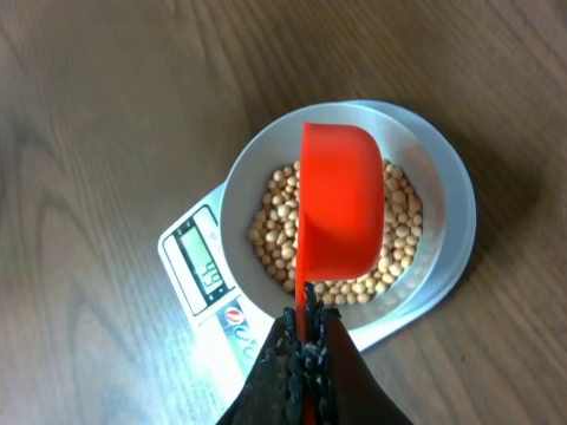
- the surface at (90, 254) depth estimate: 0.36 m
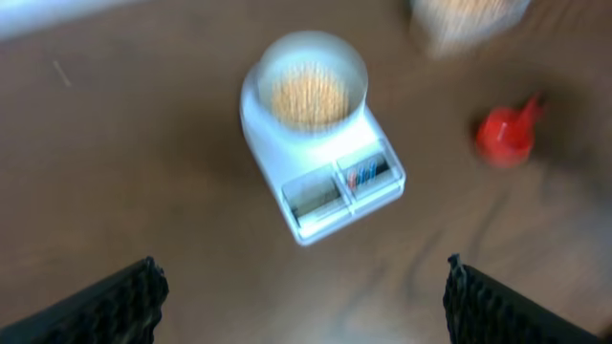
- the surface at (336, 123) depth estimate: 0.34 m
